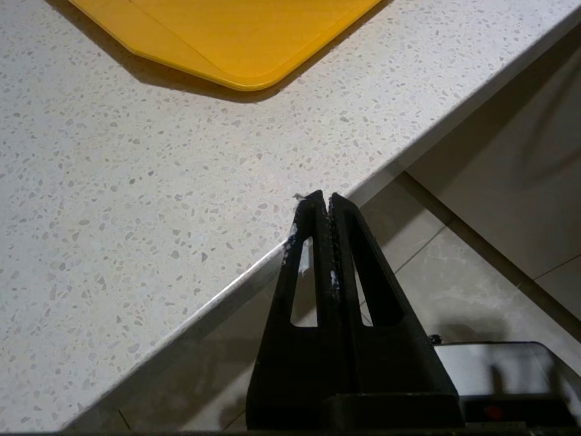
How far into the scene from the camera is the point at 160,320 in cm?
18.9

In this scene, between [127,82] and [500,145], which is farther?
[500,145]

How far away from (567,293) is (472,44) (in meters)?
0.847

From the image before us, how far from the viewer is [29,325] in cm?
18.9

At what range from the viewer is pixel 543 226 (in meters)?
0.817

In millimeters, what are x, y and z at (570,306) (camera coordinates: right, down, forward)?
(648, 205, 903)

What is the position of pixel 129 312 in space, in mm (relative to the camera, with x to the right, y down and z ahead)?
(-79, 46, 191)

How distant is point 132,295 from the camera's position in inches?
7.65

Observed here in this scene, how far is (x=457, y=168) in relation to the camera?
917mm

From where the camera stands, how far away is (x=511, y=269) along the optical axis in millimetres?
1059

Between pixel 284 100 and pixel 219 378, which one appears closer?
pixel 284 100

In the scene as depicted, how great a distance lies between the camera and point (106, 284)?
19.7cm

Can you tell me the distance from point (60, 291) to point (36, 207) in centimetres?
5.4

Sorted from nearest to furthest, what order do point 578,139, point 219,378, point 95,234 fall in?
point 95,234
point 578,139
point 219,378

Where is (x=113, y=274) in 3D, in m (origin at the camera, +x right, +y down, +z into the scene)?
(-0.090, 0.029, 0.200)

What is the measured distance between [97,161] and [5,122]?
0.071 meters

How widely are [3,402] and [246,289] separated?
119 millimetres

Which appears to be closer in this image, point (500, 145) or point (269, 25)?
point (269, 25)

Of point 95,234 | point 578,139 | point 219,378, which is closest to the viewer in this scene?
point 95,234

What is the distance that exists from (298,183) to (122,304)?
110mm

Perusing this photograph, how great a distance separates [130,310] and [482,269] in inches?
41.75

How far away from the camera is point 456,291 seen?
1037 millimetres

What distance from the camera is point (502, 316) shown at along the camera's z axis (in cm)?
100.7
